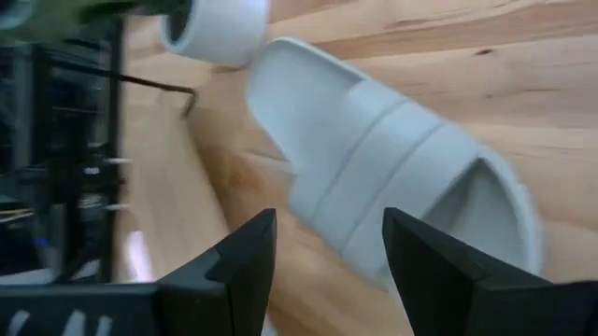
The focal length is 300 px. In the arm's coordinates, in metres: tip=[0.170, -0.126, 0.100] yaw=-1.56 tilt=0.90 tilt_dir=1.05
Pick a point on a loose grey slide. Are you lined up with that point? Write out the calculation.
Loose grey slide: at (392, 177)
Going straight down, the gripper lands at: (438, 207)
Offset right in the image: about -0.010 m
Offset up in the image: about 0.016 m
Image right, in the arm's axes = (cos(yaw), sin(yaw)) = (cos(-1.56), sin(-1.56)) = (0.011, -1.000)
Image up, in the arm's axes = (-sin(yaw), cos(yaw)) = (1.000, 0.011)
Move = offset right * image right + offset up * image up = -0.010 * (0.011, -1.000) + 0.016 * (1.000, 0.011) = (0.016, 0.010) m
Goal = tip + move = (0.170, -0.126) + (0.016, 0.010) = (0.186, -0.116) m
Length of the move = sqrt(0.016^2 + 0.010^2) = 0.019 m
Lined up (within 0.02 m)? 0.019 < 0.02, so yes
